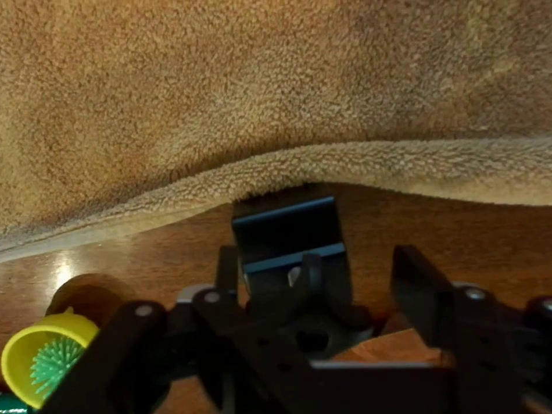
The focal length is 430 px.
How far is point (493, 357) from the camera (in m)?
0.089
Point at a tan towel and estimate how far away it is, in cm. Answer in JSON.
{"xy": [76, 118], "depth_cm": 22.6}
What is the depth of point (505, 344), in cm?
9.4
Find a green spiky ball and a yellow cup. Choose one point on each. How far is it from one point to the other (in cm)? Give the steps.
Green spiky ball: at (56, 358), depth ≈ 24.7 cm
Yellow cup: at (68, 324), depth ≈ 24.5 cm
Offset across the image ≈ 2.2 cm
Depth offset = 24.7 − 24.5 = 0.2 cm
Total distance = √(offset across the image² + depth offset²) = √(2.2² + 0.2²) = 2.2 cm
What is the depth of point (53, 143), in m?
0.230
